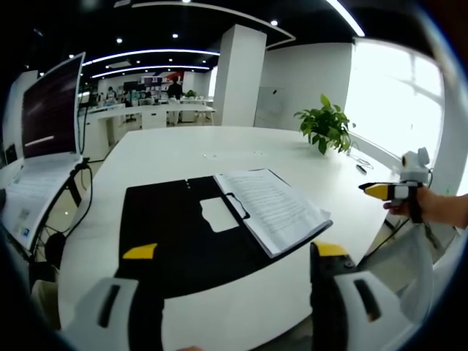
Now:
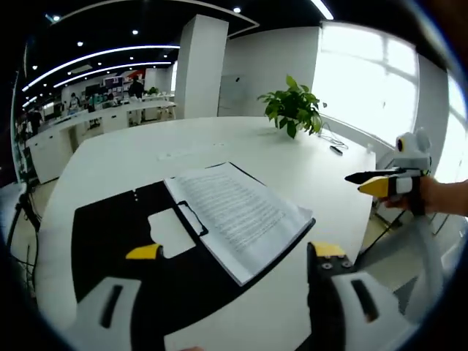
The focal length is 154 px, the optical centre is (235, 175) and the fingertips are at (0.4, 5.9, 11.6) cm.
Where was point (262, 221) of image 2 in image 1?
[291, 215]
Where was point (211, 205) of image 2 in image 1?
[253, 198]
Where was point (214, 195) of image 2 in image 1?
[255, 191]
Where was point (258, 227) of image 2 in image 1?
[288, 219]
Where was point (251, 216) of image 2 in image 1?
[283, 210]
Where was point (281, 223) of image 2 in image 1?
[305, 218]
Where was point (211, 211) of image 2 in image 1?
[253, 202]
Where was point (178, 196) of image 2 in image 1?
[226, 188]
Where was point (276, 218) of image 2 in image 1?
[302, 214]
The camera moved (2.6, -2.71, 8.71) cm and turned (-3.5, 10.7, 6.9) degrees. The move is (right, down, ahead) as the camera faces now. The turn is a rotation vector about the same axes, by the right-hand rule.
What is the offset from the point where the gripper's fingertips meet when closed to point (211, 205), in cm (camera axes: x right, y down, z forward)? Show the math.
Match in image 1: (253, 198)
Lens distortion: small
Corrected for the turn = (253, 198) rotated by (3.5, -10.7, -6.9) degrees = (226, 188)
Disparity in y = 188 − 205 = -17 px
Pixels from centre = 188 − 175 = 13 px
Depth = (focal length × move down − pixels from centre × move ahead) / disparity = (154 × (-2.71) − 13 × 8.71) / (-17) = (-417.34 − 113.23) / (-17) = -530.57 / (-17) = 31.2 cm
Right of the camera ≈ -4.9 cm
Down from the camera ≈ 6.3 cm
Offset = (right, down, depth) − fingertips = (-4.9, 6.3, 31.2) − (0.4, 5.9, 11.6) = (-5.3, 0.4, 19.6) cm
Between the fingers? no
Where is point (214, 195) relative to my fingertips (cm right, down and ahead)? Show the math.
Match in image 1: (255, 191)
Lens distortion: small
Corrected for the turn = (255, 191) rotated by (3.5, -10.7, -6.9) degrees = (227, 181)
Disparity in y = 181 − 195 = -14 px
Pixels from centre = 181 − 175 = 6 px
Depth = (focal length × move down − pixels from centre × move ahead) / disparity = (154 × (-2.71) − 6 × 8.71) / (-14) = (-417.34 − 52.26) / (-14) = -469.6 / (-14) = 33.5 cm
Right of the camera ≈ -4.6 cm
Down from the camera ≈ 4.5 cm
Offset = (right, down, depth) − fingertips = (-4.6, 4.5, 33.5) − (0.4, 5.9, 11.6) = (-5.0, -1.4, 21.9) cm
Between the fingers? no
